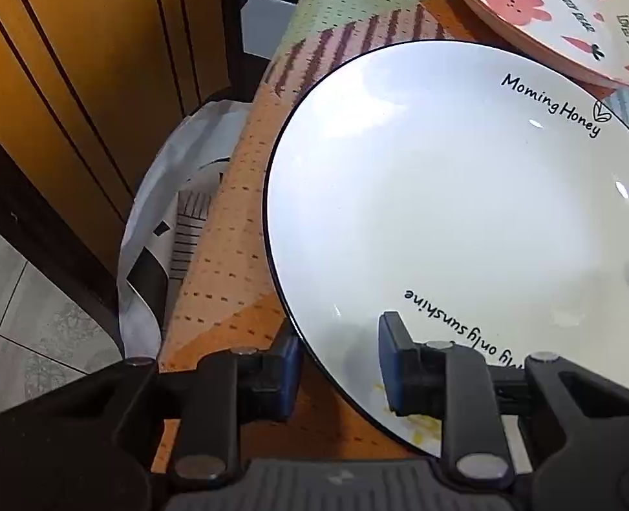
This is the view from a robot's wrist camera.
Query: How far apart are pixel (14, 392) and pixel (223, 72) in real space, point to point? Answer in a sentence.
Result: It's about 74.7 centimetres.
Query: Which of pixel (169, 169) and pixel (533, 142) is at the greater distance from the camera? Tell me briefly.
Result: Farther: pixel (169, 169)
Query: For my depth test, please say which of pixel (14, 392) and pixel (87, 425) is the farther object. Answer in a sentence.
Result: It would be pixel (14, 392).
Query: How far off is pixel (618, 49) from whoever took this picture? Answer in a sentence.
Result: The depth is 28.1 centimetres.
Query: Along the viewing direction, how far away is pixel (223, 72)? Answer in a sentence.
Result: Pixel (223, 72) sits about 55.7 centimetres away.
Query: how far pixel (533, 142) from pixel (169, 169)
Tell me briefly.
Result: 41.7 centimetres or so.
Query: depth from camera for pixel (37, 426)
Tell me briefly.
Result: Maybe 6.7 centimetres.
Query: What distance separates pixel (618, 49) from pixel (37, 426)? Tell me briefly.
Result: Just about 38.8 centimetres.
